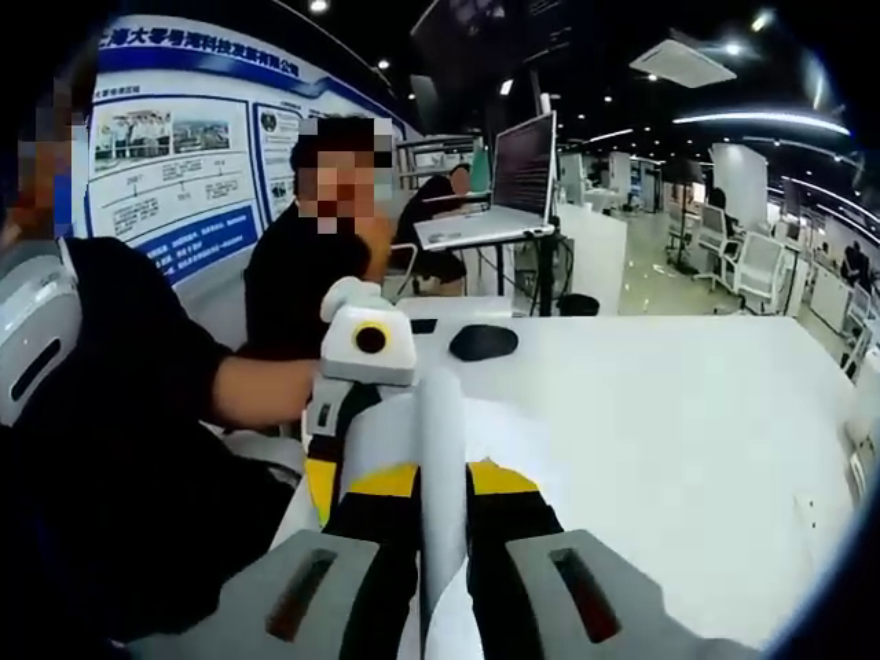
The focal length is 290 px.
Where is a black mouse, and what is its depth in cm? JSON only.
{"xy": [477, 343], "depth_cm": 42.2}
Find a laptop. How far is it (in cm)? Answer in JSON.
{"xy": [517, 213], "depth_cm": 61.6}
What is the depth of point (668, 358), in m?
0.35
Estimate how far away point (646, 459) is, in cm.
22.0
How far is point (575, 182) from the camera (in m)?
2.86
